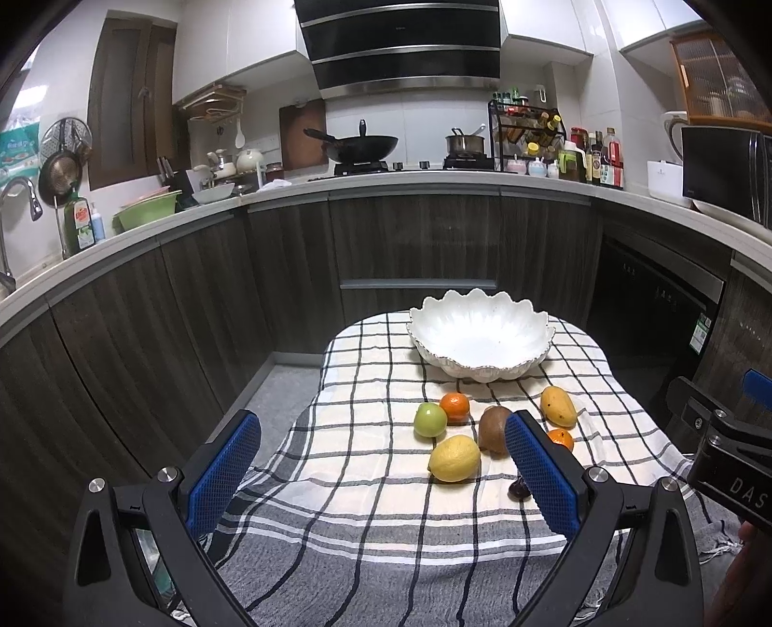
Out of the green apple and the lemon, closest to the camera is the lemon.
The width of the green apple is 4 centimeters.
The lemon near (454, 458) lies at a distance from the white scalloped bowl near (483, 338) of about 35 centimeters.
